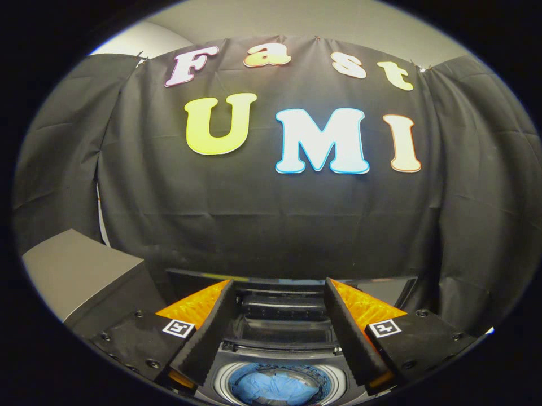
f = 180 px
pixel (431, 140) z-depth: 22.6 inches.
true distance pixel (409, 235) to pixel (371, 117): 24.9 inches.
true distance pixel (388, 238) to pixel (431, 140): 23.1 inches.
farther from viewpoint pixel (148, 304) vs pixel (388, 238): Pixel (388, 238).
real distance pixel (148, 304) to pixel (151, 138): 31.3 inches.
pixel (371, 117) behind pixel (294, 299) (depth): 16.1 inches.
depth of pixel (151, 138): 26.9 inches.
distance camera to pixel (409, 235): 25.9 inches.
